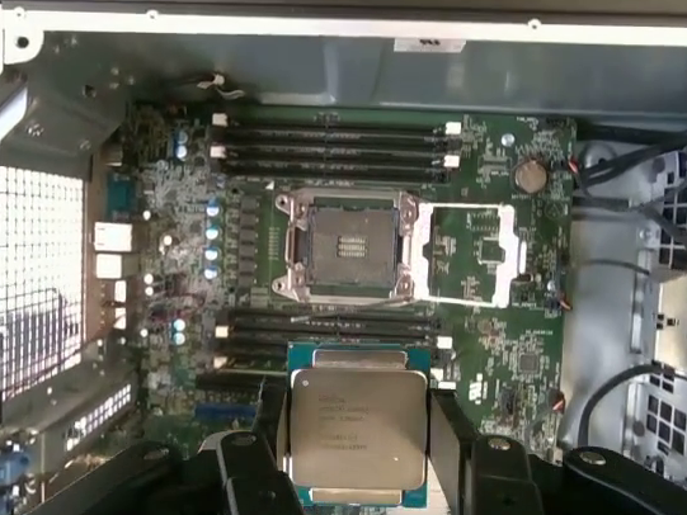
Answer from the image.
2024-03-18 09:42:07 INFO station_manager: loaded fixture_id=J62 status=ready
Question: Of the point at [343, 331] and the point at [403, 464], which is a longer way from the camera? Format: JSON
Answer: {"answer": "point at [343, 331]"}

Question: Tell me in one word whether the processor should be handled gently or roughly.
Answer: Gently

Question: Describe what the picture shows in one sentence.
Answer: A black gripper holds a square processor above a green motherboard with an open socket and memory slots inside a metal computer case.

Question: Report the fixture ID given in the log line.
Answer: The fixture ID is J62.

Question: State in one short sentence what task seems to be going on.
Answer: A gripper seems to be installing a processor into the open socket on a motherboard.

